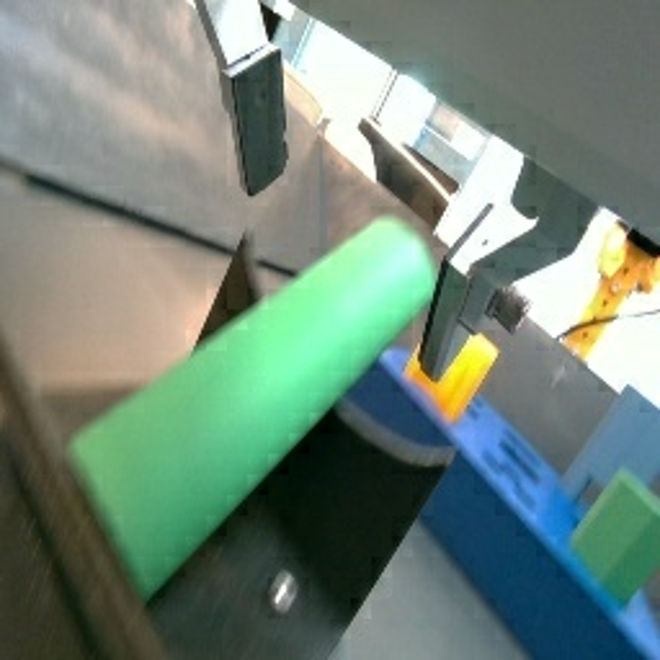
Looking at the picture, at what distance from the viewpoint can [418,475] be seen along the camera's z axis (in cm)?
15.0

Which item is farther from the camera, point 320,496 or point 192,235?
point 192,235

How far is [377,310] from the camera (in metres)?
0.165

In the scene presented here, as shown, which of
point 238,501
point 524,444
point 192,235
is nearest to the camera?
point 238,501

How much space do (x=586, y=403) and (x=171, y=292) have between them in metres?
0.495

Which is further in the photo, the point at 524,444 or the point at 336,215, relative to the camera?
the point at 336,215

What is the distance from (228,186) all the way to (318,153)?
0.856 feet

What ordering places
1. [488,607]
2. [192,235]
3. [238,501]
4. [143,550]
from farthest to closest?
[192,235], [488,607], [238,501], [143,550]

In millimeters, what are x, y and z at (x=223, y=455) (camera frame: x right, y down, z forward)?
(-29, 28, 119)

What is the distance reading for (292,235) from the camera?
0.562 meters

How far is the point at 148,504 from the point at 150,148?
0.315 m

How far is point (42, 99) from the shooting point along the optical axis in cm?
27.9

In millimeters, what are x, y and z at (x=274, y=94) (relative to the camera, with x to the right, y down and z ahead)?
(-18, -68, 154)

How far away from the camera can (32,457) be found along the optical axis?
0.094 metres

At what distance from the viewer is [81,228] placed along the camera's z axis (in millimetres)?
273

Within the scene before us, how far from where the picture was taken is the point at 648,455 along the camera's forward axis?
35.7cm

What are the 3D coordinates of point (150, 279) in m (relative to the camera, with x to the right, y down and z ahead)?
(-0.122, -0.027, 0.285)

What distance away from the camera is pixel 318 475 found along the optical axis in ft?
0.556

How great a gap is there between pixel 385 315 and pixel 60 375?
0.139m

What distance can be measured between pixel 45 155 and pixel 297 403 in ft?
0.838

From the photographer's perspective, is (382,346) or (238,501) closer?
(238,501)

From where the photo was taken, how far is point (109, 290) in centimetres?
24.1

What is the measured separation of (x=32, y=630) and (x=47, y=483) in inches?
1.45
